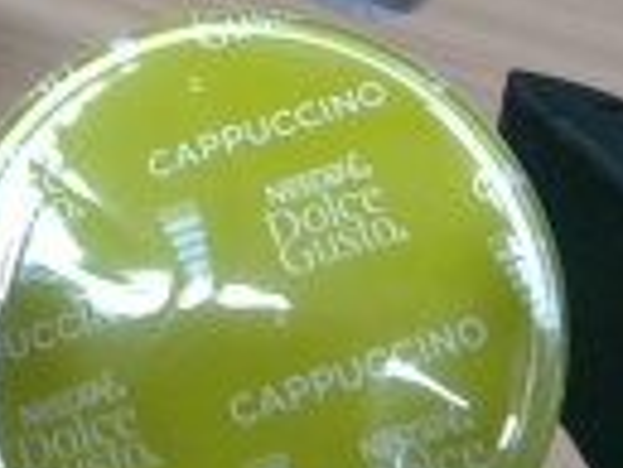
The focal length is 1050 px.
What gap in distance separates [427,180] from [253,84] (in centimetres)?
1.4

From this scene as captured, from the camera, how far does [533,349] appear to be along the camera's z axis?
7.7 cm

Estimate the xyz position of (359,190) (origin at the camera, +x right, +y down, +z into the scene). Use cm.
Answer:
(0.3, -0.3, 7.7)

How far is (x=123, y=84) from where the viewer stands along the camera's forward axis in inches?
3.00

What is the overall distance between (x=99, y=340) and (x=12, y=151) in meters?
0.01

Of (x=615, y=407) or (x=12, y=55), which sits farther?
(x=12, y=55)

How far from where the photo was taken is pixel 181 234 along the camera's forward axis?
0.245 feet

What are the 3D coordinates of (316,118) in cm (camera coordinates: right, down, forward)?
(0.0, -0.8, 7.7)

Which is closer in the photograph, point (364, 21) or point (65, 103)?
point (65, 103)

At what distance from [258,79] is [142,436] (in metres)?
0.03

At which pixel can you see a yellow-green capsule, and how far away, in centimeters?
[253, 325], 7.4 centimeters

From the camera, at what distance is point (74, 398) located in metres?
0.07

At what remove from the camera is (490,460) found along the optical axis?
0.08 meters

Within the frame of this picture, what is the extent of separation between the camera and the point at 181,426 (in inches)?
2.89

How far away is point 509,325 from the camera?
3.04 inches

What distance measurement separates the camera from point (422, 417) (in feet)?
0.25

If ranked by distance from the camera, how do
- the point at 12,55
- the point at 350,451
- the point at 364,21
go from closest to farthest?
the point at 350,451, the point at 12,55, the point at 364,21
